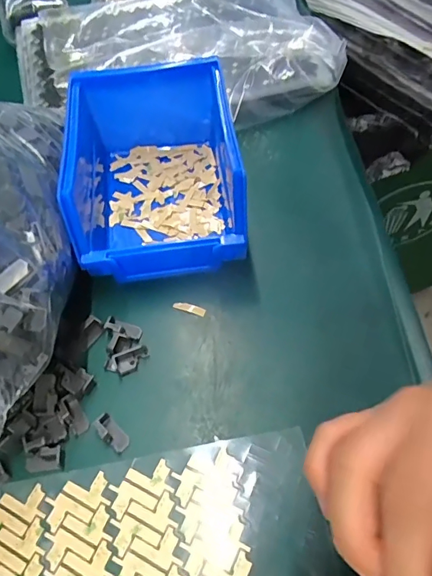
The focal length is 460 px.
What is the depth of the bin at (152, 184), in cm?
31.0
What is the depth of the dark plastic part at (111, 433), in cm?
24.9
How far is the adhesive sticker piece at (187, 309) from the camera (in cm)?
29.4
